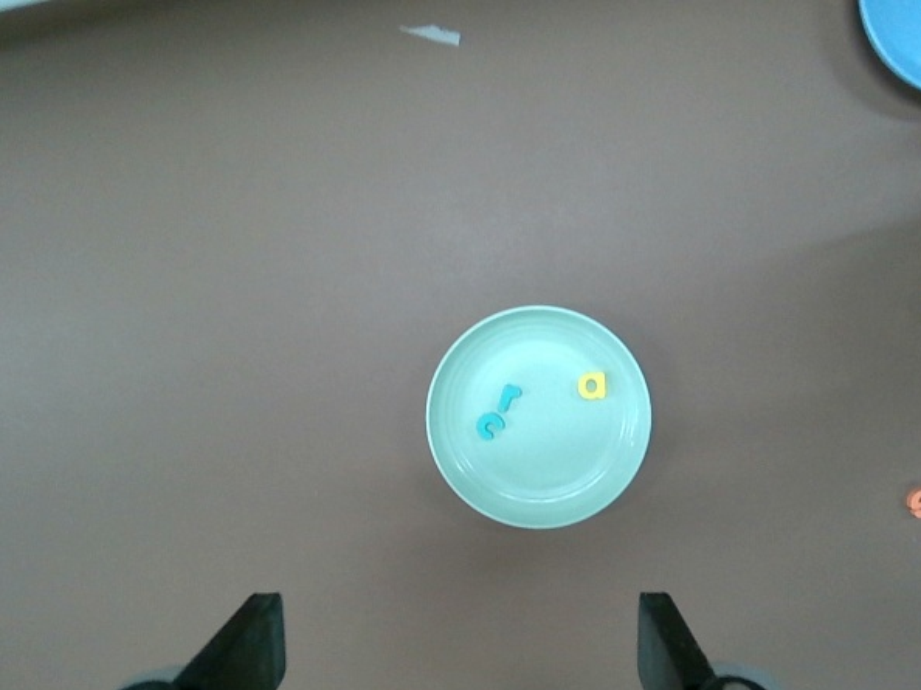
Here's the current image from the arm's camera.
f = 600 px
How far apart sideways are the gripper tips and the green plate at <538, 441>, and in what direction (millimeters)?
44 millimeters right, more or less.
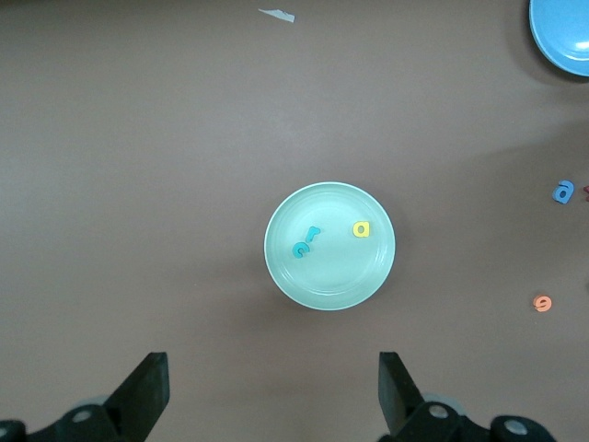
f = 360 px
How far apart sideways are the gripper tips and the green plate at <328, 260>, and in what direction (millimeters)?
58 millimeters right, more or less.
